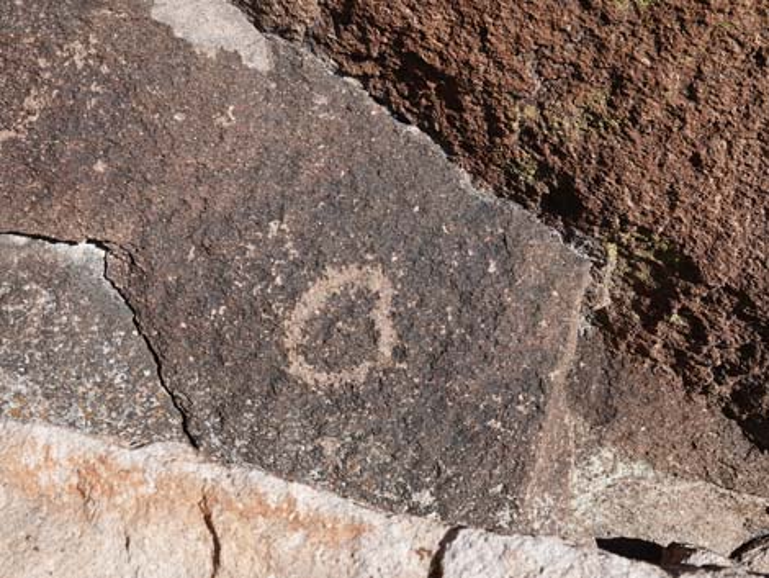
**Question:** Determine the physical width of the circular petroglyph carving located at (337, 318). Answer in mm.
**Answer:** 121 millimeters

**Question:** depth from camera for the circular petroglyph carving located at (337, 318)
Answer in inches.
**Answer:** 88 inches

